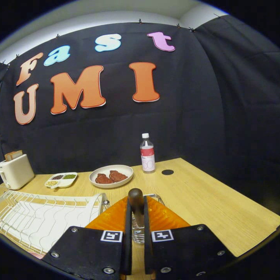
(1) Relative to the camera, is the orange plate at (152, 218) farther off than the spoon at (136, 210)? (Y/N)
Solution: N
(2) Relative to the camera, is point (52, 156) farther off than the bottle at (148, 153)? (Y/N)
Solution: Y
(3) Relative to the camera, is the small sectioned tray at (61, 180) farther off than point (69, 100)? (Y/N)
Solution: N
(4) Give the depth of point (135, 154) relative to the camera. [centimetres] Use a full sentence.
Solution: The camera sees point (135, 154) at a depth of 68.4 centimetres.
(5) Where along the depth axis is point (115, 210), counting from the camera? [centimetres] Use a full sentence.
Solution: Point (115, 210) has a depth from the camera of 10.5 centimetres.
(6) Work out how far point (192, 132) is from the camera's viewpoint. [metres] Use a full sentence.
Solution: In this image, the depth of point (192, 132) is roughly 0.717 metres.
